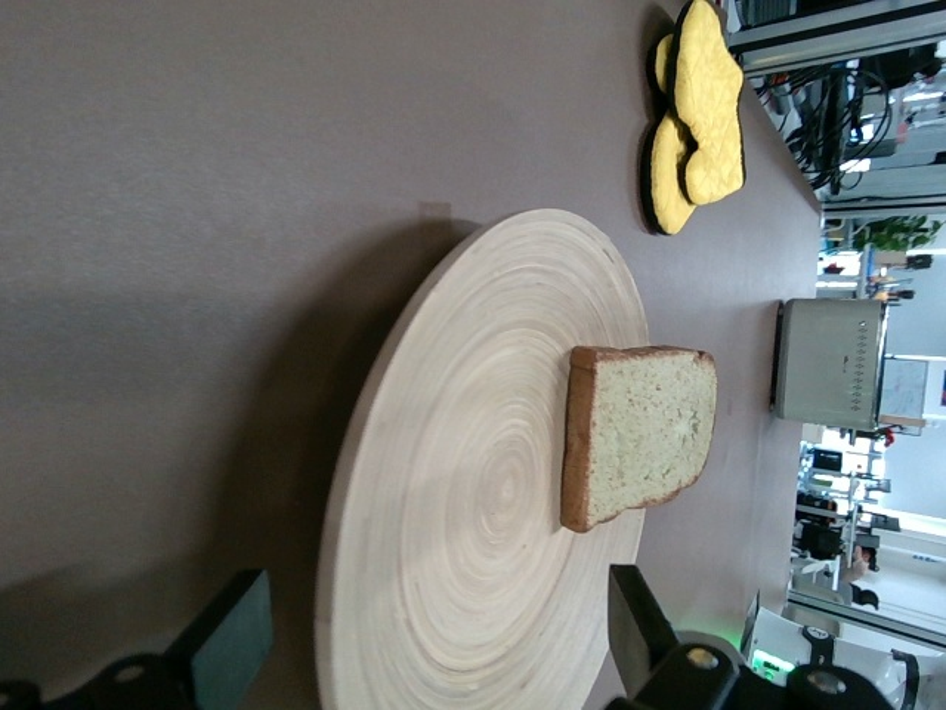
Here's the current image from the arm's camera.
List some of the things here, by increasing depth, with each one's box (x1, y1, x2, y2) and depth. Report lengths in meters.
round wooden board: [316, 210, 647, 710], 0.281 m
bread slice: [560, 346, 717, 532], 0.376 m
bread slice: [642, 111, 696, 235], 0.488 m
bread slice: [664, 0, 745, 206], 0.494 m
gray metal box: [775, 299, 885, 430], 1.088 m

